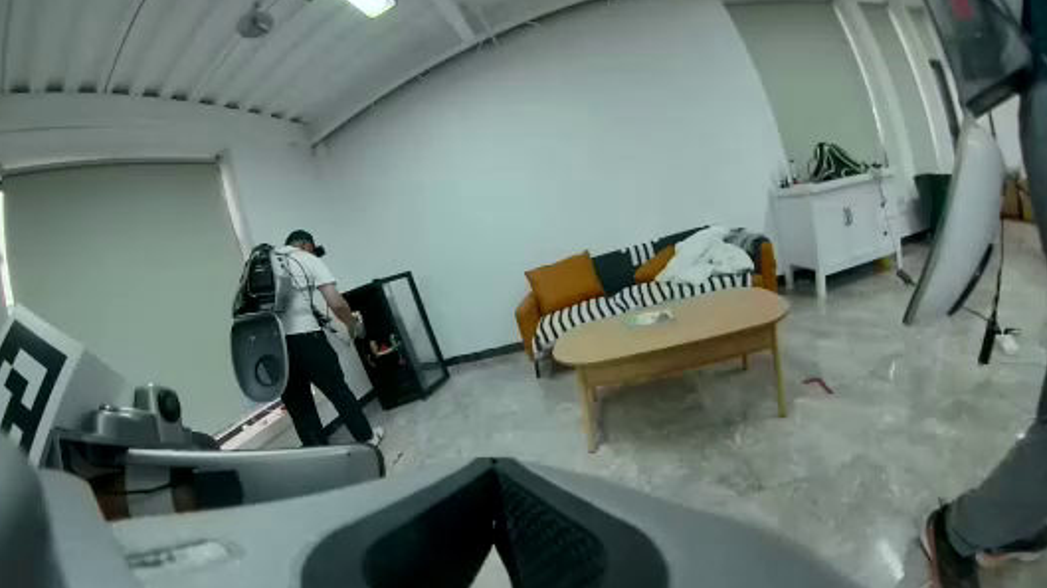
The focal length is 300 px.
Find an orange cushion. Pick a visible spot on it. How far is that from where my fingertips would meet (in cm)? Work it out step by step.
Where the fingertips would meet: at (478, 452), depth ≈ 10.7 cm
Orange cushion: at (561, 284), depth ≈ 214.1 cm
Forward = object depth - fingertip depth = 214.1 - 10.7 = 203.4 cm
Right of the fingertips ≈ 47.0 cm
Down from the fingertips ≈ -25.0 cm
Distance = √(forward² + right² + down²) = √(203.4² + 47.0² + (-25.0)²) = 210.3 cm
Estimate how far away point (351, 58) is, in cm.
186.2
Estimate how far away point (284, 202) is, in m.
2.230
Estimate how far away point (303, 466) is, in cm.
9.6
